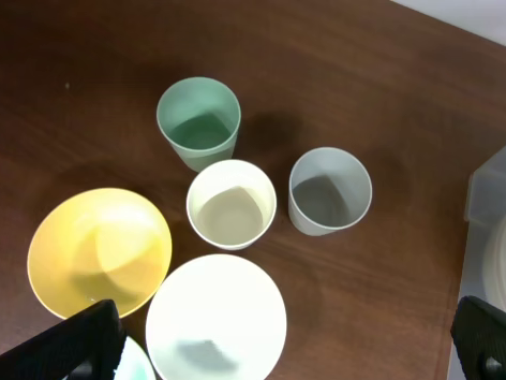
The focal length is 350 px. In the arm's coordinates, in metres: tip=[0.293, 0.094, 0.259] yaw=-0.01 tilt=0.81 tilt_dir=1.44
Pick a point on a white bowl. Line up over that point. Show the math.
White bowl: pixel (216, 325)
Spot straight below the gripper: (256, 319)
Gap right in the picture: about -0.039 m
Gap up in the picture: about -0.006 m
Picture right, in the arm's axes = (cos(yaw), sin(yaw)) = (cos(-0.01), sin(-0.01)) = (1.000, -0.010)
Picture up, in the arm's axes = (-sin(yaw), cos(yaw)) = (0.010, 1.000)
Move = gap right * picture right + gap up * picture up = -0.039 * (1.000, -0.010) + (-0.006) * (0.010, 1.000) = (-0.039, -0.006) m
New position = tip + move = (0.293, 0.094) + (-0.039, -0.006) = (0.254, 0.088) m
Distance to move = sqrt((-0.039)^2 + (-0.006)^2) = 0.039 m
Lined up to begin with (within 0.02 m)? 0.039 >= 0.02, so no
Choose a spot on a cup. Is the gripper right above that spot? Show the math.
Cup: pixel (329, 198)
Spot straight below the gripper: (256, 319)
Gap right in the picture: about 0.078 m
Gap up in the picture: about 0.131 m
Picture right, in the arm's axes = (cos(yaw), sin(yaw)) = (cos(-0.01), sin(-0.01)) = (1.000, -0.010)
Picture up, in the arm's axes = (-sin(yaw), cos(yaw)) = (0.010, 1.000)
Move = gap right * picture right + gap up * picture up = 0.078 * (1.000, -0.010) + 0.131 * (0.010, 1.000) = (0.079, 0.130) m
New position = tip + move = (0.293, 0.094) + (0.079, 0.130) = (0.372, 0.224) m
Distance to move = sqrt(0.079^2 + 0.130^2) = 0.152 m
Lined up (within 0.02 m)? 0.152 >= 0.02, so no
